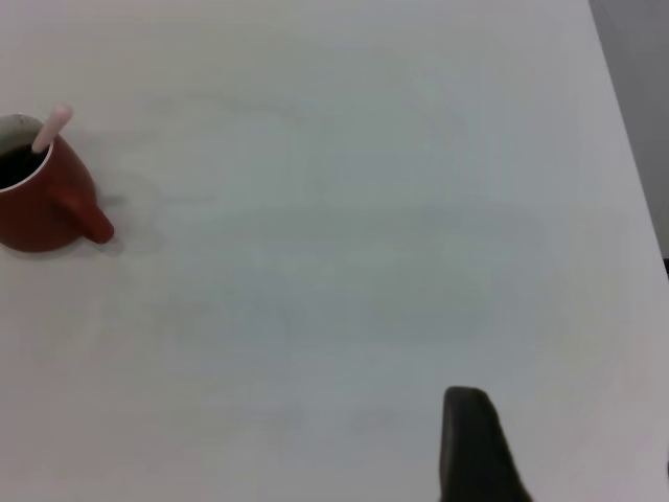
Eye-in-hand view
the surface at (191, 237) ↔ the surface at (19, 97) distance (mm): 242
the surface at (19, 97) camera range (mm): 624
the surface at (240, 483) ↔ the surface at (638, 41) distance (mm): 709
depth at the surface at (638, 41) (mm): 797
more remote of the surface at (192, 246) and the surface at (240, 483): surface at (192, 246)
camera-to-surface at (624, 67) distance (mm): 812
